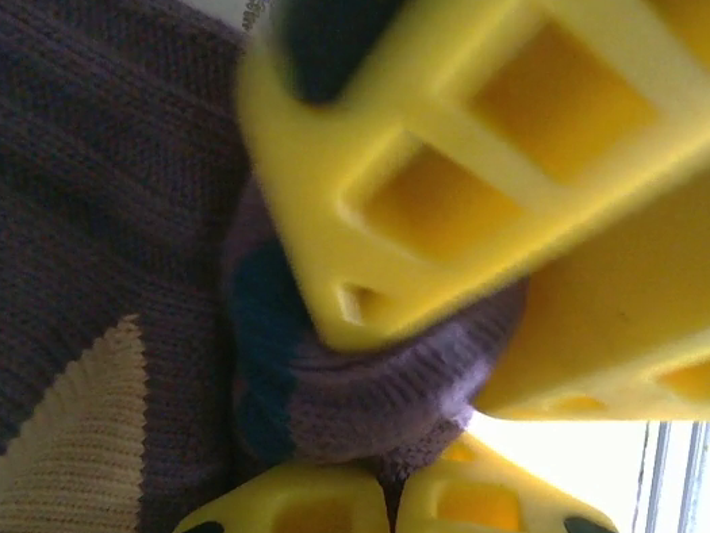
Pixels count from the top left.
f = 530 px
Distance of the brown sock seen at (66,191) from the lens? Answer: 3.0 in, roughly.
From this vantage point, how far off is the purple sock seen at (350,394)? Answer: About 2.3 in.
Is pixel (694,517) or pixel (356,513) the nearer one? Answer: Closer: pixel (356,513)
